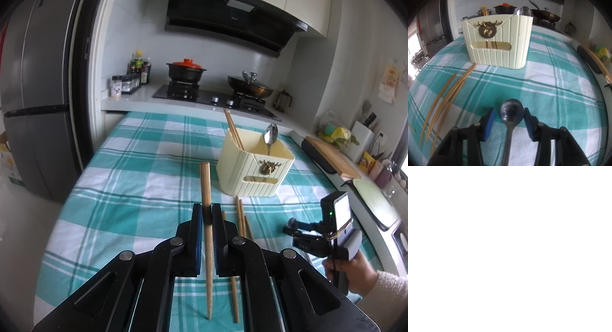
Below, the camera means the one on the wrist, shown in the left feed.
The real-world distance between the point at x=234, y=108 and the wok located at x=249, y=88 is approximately 6.7 inches.
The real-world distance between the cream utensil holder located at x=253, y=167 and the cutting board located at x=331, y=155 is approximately 22.1 inches.
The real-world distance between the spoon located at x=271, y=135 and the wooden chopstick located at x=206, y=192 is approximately 14.5 inches.
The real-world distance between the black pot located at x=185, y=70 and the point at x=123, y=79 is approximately 13.8 inches.
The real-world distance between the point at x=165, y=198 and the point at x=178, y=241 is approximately 11.0 inches.
